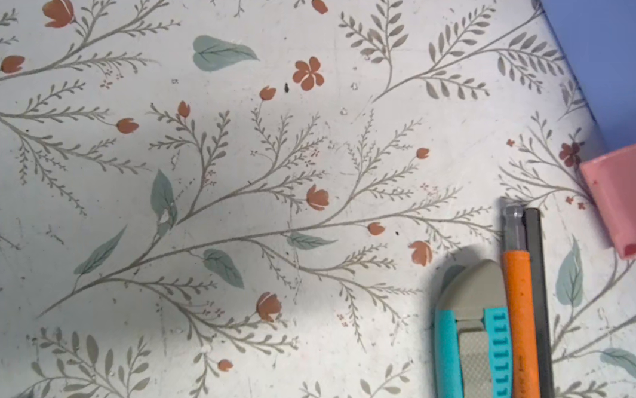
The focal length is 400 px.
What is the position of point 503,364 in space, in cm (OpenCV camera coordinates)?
(8.1, 6.9, 18.5)

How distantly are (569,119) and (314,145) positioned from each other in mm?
138

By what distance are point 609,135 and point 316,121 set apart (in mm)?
150

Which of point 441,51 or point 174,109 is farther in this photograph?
point 441,51

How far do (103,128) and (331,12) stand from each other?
12.9 cm

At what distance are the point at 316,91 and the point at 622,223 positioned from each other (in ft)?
0.522

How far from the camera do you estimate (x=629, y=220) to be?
0.673 ft

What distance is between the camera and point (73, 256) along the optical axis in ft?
0.565

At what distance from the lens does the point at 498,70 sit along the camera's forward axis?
22.6 cm

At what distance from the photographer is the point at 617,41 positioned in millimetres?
200

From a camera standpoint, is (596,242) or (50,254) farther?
(596,242)

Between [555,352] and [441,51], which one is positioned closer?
[555,352]

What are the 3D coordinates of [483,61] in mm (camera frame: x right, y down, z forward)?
(87, -68, 226)

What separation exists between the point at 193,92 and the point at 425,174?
0.122 metres

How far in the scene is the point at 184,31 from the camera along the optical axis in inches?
7.90

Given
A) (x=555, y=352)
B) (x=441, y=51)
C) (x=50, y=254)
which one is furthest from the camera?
(x=441, y=51)

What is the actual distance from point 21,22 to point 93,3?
0.116ft

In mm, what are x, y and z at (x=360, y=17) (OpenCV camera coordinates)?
(22, -90, 219)

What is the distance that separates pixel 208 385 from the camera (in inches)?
6.79

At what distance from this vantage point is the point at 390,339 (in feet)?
0.623

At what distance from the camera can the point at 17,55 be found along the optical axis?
185 millimetres

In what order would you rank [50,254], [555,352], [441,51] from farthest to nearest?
[441,51], [555,352], [50,254]

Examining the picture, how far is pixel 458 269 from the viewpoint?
7.95 inches
